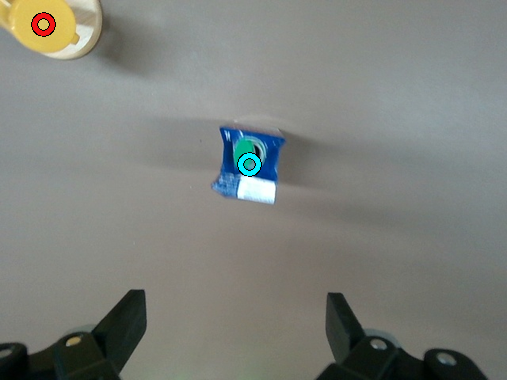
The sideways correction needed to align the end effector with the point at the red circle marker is 22.0 centimetres to the left.
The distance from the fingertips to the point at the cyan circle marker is 17.7 centimetres.
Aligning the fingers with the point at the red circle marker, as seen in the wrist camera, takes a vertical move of 23.0 centimetres up.
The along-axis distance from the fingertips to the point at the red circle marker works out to 18.7 centimetres.
